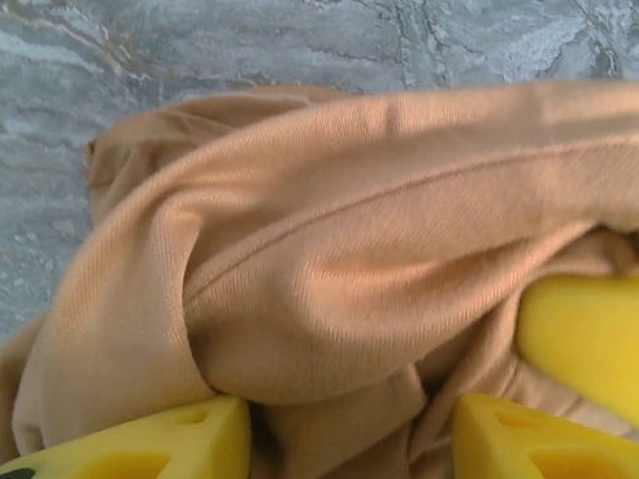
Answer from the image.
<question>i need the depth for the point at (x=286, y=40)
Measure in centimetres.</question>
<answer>35.0 centimeters</answer>
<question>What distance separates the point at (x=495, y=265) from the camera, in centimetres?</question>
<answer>7.9 centimeters</answer>
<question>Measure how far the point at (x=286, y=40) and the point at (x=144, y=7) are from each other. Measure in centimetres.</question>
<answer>9.2 centimeters</answer>
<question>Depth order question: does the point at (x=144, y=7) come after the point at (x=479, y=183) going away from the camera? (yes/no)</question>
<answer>Yes</answer>
